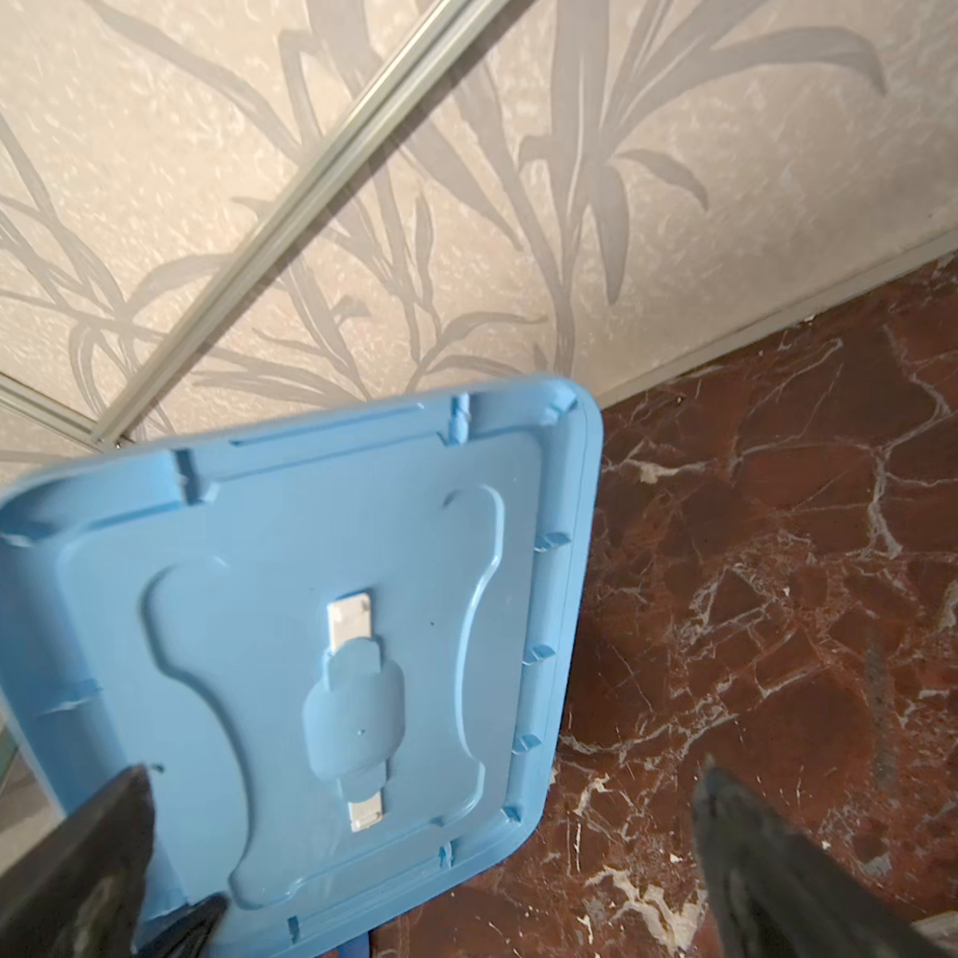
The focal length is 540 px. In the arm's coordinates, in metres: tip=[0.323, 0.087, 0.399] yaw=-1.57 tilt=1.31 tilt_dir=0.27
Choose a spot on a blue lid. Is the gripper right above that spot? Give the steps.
Blue lid: pixel (279, 610)
Going straight down, the gripper lands at: (906, 923)
Gap right in the image ~ -0.106 m
Gap up in the image ~ 0.087 m
Image right, in the arm's axes = (cos(yaw), sin(yaw)) = (cos(-1.57), sin(-1.57)) = (0.001, -1.000)
Image up, in the arm's axes = (-sin(yaw), cos(yaw)) = (1.000, 0.001)
Move = gap right * image right + gap up * image up = -0.106 * (0.001, -1.000) + 0.087 * (1.000, 0.001) = (0.087, 0.106) m
Goal = tip + move = (0.323, 0.087) + (0.087, 0.106) = (0.410, 0.193) m
Distance to move = sqrt(0.087**2 + 0.106**2) = 0.137 m
Lined up (within 0.02 m)? 0.137 >= 0.02, so no
